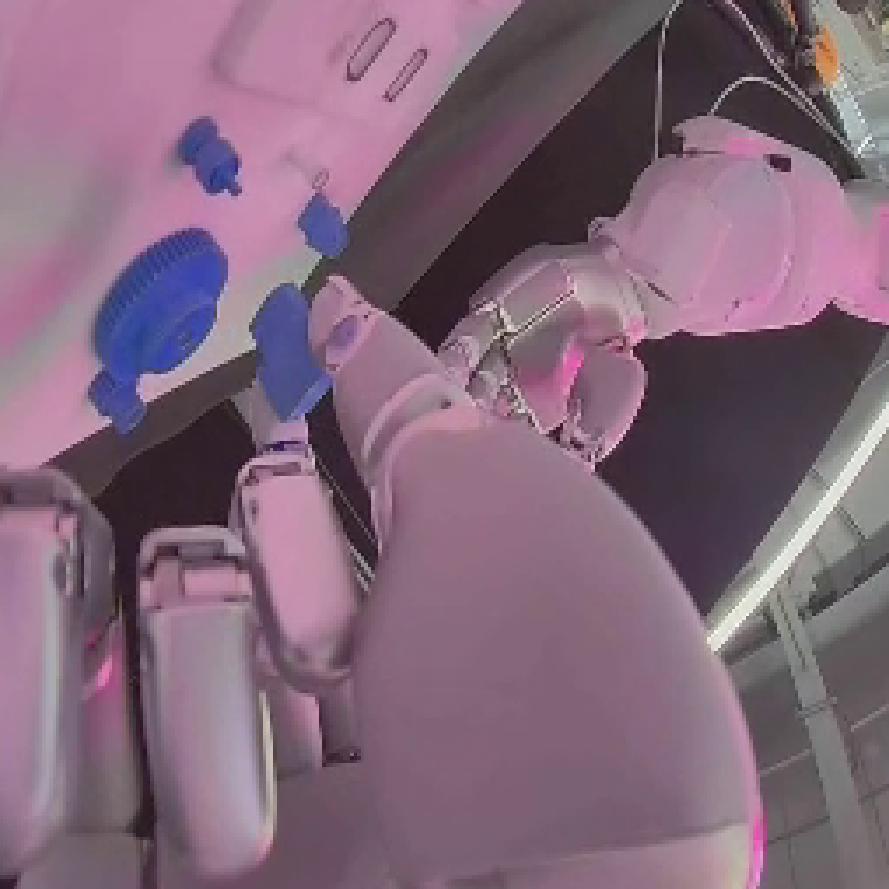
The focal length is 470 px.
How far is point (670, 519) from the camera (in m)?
1.183
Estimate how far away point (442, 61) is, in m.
0.191
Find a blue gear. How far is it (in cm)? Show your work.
Pixel: (155, 302)
Edge pixels: (102, 367), (219, 251)
Size in pixels = √((219 - 102)² + (367 - 251)²) = 165 px
Physical size ≈ 5.8 cm
Depth = focal length · physical size / size in pixels = 470 · 5.8 / 165 = 16.5 cm
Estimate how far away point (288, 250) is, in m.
0.252
